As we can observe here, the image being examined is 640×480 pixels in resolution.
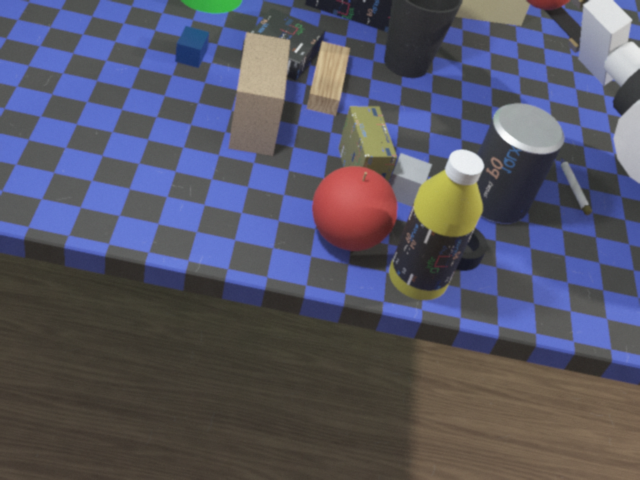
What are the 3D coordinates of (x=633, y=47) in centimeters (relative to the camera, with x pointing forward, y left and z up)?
(99.9, -34.7, 21.3)

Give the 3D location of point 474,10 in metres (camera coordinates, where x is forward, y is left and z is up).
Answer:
(1.207, -0.207, 0.307)

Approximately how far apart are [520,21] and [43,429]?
971 millimetres

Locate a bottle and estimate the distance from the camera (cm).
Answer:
(438,229), 79.7 cm

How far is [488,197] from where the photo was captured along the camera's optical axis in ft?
3.07

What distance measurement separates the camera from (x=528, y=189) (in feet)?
3.02

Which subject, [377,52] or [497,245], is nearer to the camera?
[497,245]

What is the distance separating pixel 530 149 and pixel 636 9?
0.57 metres

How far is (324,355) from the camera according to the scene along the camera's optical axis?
5.468 feet

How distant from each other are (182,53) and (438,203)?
0.40m

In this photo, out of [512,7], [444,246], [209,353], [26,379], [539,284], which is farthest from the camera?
[209,353]

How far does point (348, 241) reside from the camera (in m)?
0.85

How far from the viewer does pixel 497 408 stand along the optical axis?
1660 mm

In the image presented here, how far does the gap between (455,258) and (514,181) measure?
0.430 feet

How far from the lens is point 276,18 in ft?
3.57

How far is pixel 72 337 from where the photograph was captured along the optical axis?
1.59m

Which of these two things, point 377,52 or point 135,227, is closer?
point 135,227

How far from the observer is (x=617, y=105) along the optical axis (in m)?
0.99
